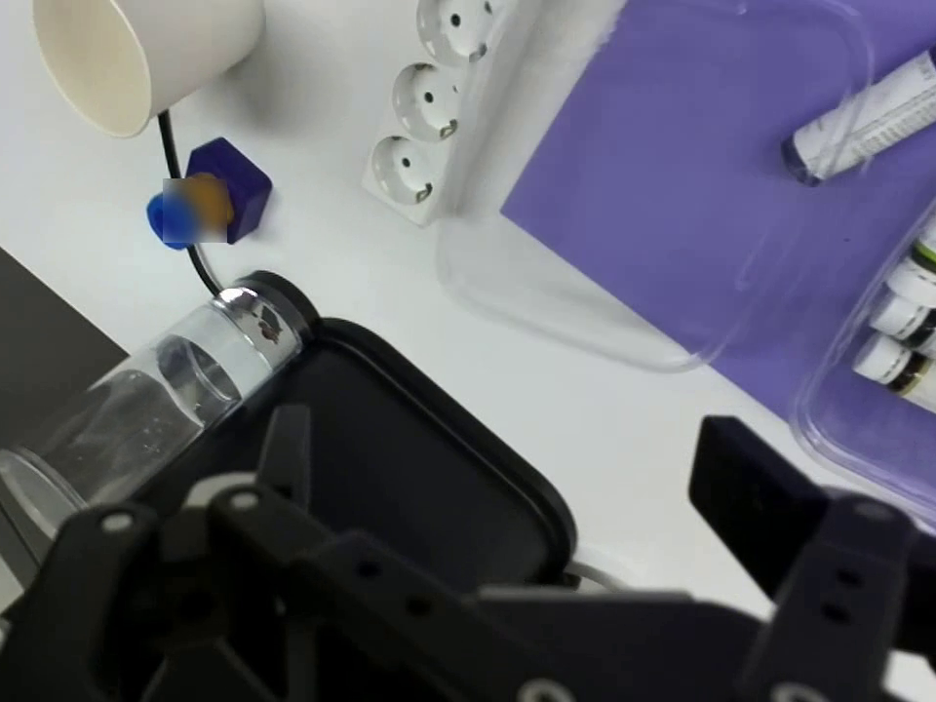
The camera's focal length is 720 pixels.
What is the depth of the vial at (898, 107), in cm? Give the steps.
Physical size ≈ 2.3 cm
Edges: (881, 79), (914, 132)
Size in pixels = √((914 - 881)² + (132 - 79)²) = 62 px
Distance = focal length × physical size / size in pixels = 720 × 2.3 / 62 = 26.7 cm
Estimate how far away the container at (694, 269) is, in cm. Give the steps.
Physical size ≈ 24.0 cm
Edges: (438, 268), (893, 268)
Size in pixels = 893 - 438 = 455 px
Distance = focal length × physical size / size in pixels = 720 × 24.0 / 455 = 38.0 cm
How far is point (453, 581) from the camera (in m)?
0.491
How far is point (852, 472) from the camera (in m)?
0.377
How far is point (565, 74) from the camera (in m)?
0.351
